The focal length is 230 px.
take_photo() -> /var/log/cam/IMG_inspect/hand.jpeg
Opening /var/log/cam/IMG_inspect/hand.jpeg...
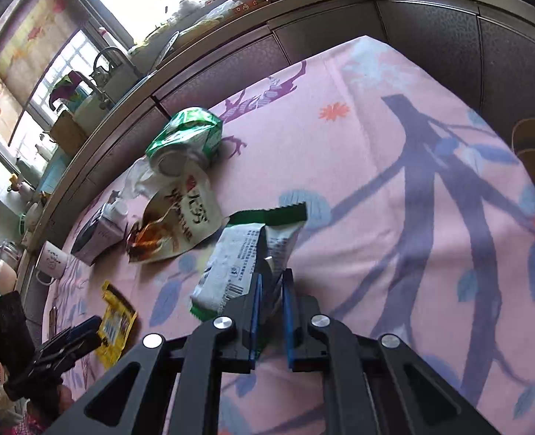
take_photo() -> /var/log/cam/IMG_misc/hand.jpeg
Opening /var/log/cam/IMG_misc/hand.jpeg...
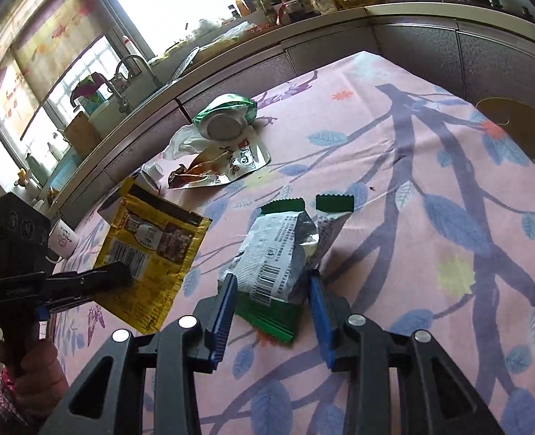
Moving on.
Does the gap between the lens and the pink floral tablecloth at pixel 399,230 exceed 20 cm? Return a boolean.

False

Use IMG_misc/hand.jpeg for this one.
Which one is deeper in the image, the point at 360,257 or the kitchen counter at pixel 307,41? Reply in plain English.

the kitchen counter at pixel 307,41

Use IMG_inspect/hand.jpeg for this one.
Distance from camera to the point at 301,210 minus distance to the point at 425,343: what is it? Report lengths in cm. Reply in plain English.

By about 4.7 cm.

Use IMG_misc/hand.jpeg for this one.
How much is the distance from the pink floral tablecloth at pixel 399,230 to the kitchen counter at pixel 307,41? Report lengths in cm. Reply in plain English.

Around 75.9 cm.

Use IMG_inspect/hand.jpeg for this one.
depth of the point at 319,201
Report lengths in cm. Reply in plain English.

14.9 cm or so.

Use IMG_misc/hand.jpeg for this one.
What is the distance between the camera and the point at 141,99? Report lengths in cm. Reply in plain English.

Around 91.8 cm.

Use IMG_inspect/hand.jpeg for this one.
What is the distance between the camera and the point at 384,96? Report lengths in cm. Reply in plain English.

Roughly 17.5 cm from the viewpoint.

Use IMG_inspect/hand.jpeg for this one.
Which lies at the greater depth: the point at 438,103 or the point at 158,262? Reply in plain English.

The more distant is the point at 158,262.

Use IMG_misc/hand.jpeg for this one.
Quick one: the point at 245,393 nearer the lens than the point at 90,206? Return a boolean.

True

